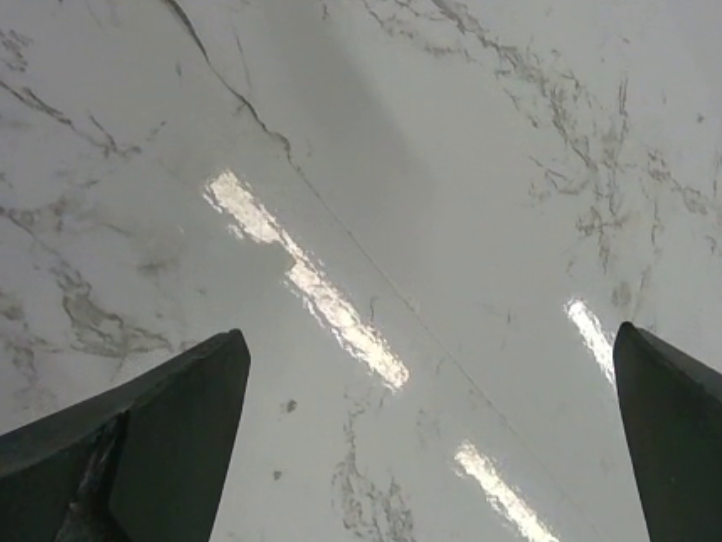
Estimate depth: the spot at x=487, y=115. Give it in centimeters. Answer in JSON.

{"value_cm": 24.0}

From the camera's point of view, how much farther is the spot at x=605, y=39 than the spot at x=300, y=288 in centimeters? Answer in JSON.

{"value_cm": 5.2}

Report the depth value at the spot at x=14, y=361. Give it in centimeters. Answer in JSON.

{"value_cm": 17.8}

What distance separates the spot at x=448, y=162 from the camera in centimeters? Answer in JSON.

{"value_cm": 23.4}

Please report how much more distance separates the camera from the spot at x=709, y=19 than from the spot at x=477, y=162. Give it in centimeters. Answer in JSON.

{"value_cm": 5.6}

Please determine how far apart the spot at x=487, y=115 and the spot at x=448, y=162 are. Give it in centimeters. Answer in JSON.

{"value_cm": 2.5}

